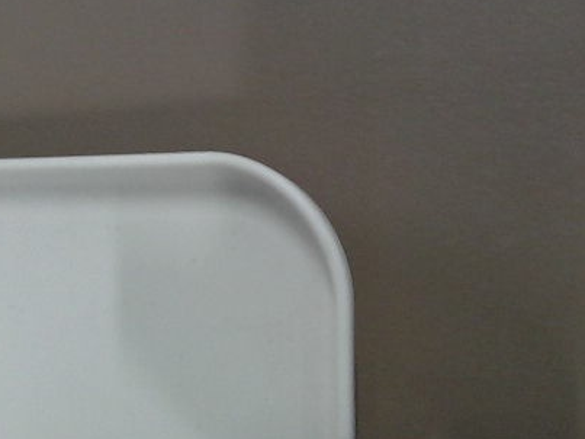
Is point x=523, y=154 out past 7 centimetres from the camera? yes
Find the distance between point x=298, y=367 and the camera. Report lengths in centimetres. 17.6 centimetres, roughly.
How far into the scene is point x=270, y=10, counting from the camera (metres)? Around 0.184 metres.
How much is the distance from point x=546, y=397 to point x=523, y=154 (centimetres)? About 6.1 centimetres apart.
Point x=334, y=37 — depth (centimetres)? That's 17.9 centimetres.
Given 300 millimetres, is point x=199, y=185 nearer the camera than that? yes
